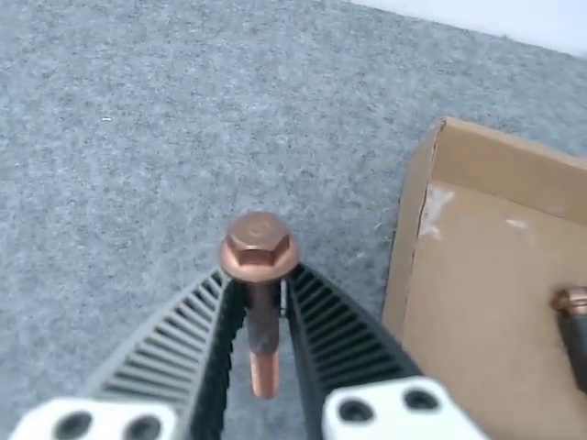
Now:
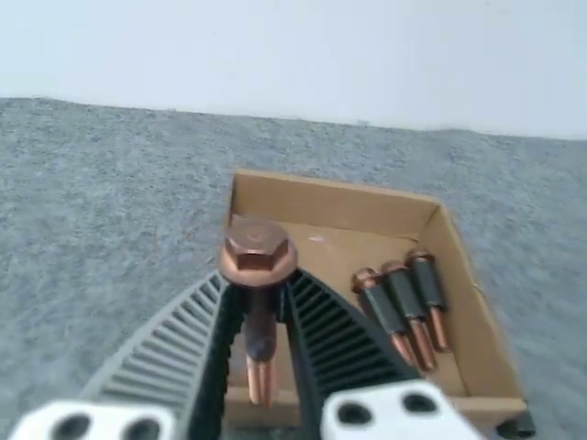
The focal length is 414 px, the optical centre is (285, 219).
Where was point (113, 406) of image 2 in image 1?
on the gripper
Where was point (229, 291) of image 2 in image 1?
on the gripper
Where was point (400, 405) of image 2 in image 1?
on the gripper
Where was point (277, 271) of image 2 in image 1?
moved
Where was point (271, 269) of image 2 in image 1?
moved
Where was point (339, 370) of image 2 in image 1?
on the gripper
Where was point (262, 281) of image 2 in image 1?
moved
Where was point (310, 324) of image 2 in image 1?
on the gripper
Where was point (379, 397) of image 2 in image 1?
on the gripper
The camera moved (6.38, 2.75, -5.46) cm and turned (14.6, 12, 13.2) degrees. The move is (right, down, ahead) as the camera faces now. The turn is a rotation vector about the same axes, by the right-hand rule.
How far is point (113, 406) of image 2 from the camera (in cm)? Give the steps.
Match in image 1: it moves with the camera, so can't triangulate
Depth by eye ≈ 7.4 cm
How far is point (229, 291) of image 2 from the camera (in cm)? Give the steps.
Match in image 1: it moves with the camera, so can't triangulate
Depth by eye ≈ 11.2 cm
